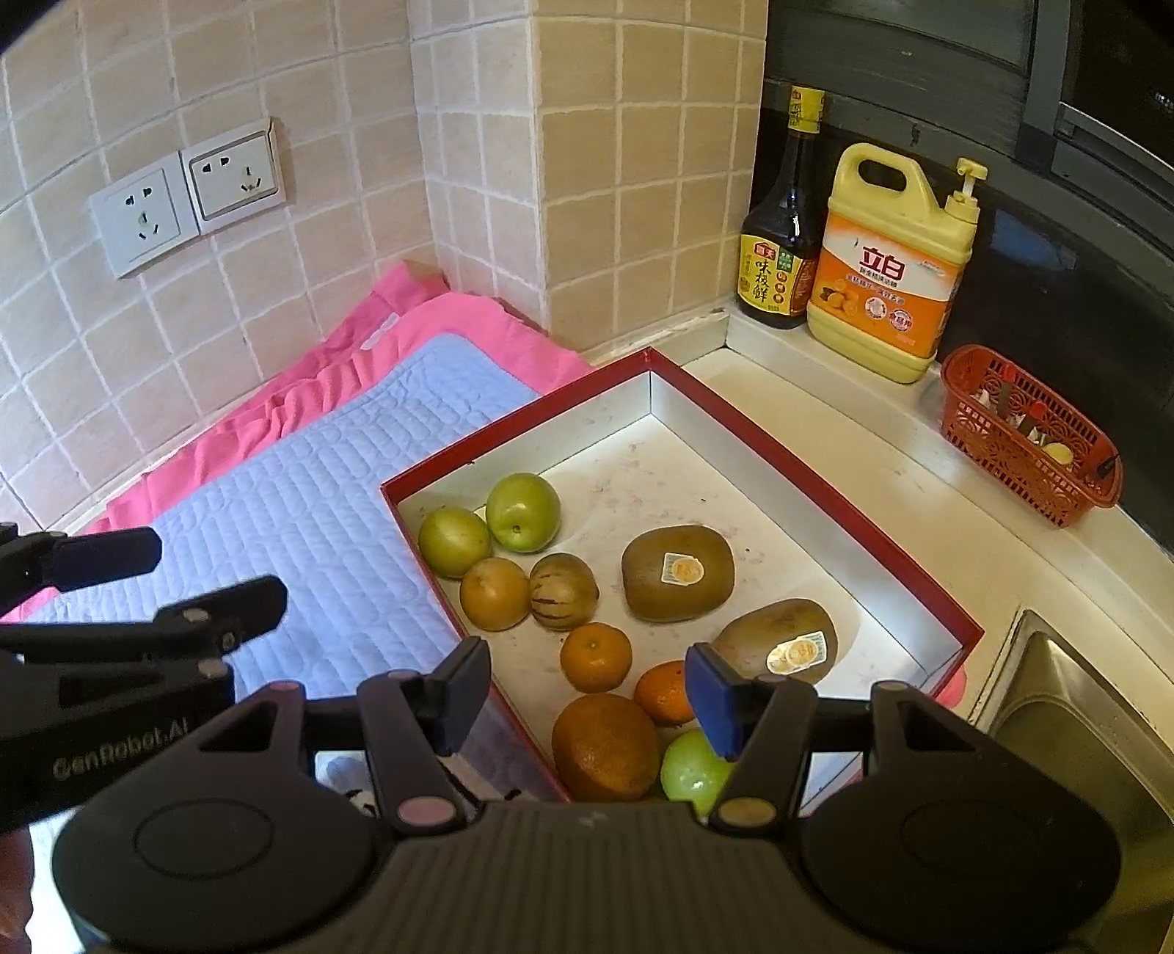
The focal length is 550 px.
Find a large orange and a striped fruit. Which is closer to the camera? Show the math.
Large orange: pixel (605, 745), depth ≈ 24.5 cm
Striped fruit: pixel (563, 591), depth ≈ 31.2 cm
Comparison: 24.5 < 31.2
Closer: large orange
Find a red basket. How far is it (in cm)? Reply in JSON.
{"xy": [1027, 434], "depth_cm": 37.5}
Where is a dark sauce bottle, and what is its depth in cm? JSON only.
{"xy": [781, 243], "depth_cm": 48.0}
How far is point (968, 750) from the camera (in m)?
0.062
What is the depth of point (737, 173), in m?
0.458
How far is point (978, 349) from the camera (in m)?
0.439
